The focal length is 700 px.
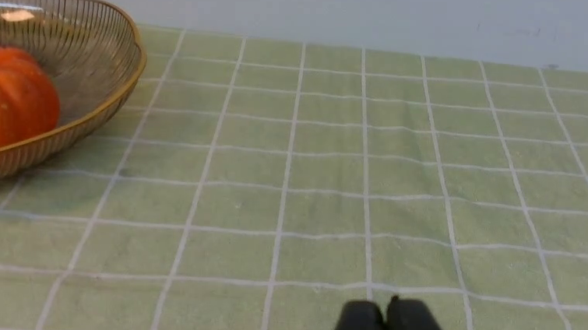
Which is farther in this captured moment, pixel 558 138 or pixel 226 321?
pixel 558 138

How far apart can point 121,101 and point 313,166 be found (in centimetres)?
12.0

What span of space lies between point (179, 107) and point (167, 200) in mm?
107

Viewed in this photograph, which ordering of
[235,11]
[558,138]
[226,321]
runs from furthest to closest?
[235,11], [558,138], [226,321]

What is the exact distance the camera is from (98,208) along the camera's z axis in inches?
15.43

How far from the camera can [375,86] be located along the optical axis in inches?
21.21

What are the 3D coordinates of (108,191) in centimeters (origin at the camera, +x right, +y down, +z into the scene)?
(-10.2, 1.5, 40.6)

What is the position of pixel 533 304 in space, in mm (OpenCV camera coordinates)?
(123, 72, 353)

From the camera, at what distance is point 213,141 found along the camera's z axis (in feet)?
1.497

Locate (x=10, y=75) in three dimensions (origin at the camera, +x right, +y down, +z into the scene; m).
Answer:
(-0.149, -0.048, 0.393)

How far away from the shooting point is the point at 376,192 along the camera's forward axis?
422 millimetres

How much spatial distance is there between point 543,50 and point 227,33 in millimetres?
266

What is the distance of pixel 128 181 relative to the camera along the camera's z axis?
1.359 ft

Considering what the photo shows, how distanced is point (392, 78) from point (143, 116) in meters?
0.196

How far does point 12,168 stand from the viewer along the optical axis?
0.388 m

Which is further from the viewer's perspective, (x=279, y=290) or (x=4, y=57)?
(x=4, y=57)

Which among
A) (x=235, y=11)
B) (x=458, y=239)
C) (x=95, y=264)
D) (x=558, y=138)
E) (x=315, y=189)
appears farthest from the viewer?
(x=235, y=11)

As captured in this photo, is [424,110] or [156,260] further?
[424,110]

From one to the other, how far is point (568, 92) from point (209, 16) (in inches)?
11.79

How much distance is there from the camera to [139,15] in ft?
1.953

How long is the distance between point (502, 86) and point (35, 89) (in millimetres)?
347

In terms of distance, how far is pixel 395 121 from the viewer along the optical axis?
497 millimetres

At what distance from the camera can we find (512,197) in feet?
1.416
